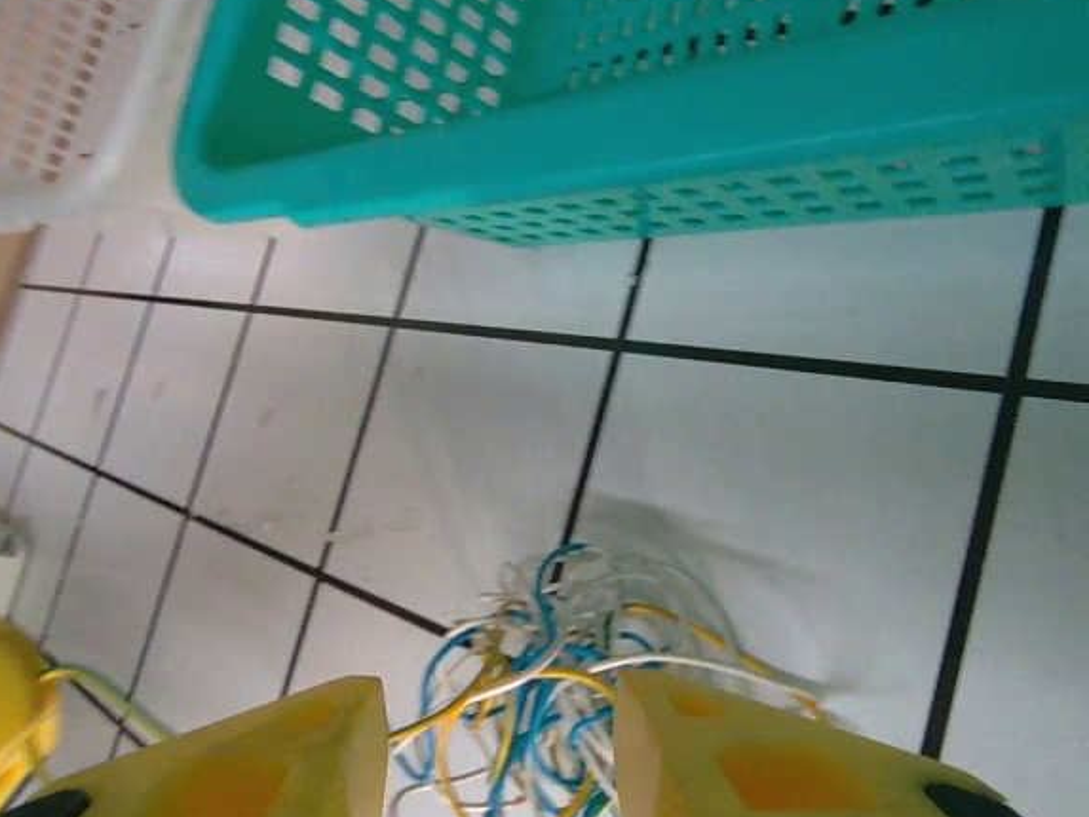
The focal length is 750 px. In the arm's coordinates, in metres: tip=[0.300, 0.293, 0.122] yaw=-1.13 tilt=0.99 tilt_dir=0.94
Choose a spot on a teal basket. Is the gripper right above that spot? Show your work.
Teal basket: at (618, 147)
Spot straight below the gripper: (776, 711)
Gap right in the image ≈ 0.022 m, after correcting for the viewing angle (in raw pixels, the point is left of the landing spot)
Gap up in the image ≈ 0.078 m
Image right, in the arm's axes = (cos(yaw), sin(yaw)) = (cos(-1.13), sin(-1.13)) = (0.427, -0.904)
Image up, in the arm's axes = (-sin(yaw), cos(yaw)) = (0.904, 0.427)
Move = gap right · image right + gap up · image up = 0.022 · (0.427, -0.904) + 0.078 · (0.904, 0.427) = (0.080, 0.013) m
Target = tip + move = (0.300, 0.293) + (0.080, 0.013) = (0.380, 0.306) m
Distance to move = √(0.080² + 0.013²) = 0.081 m
Lined up (within 0.02 m)? 0.081 ≥ 0.02, so no
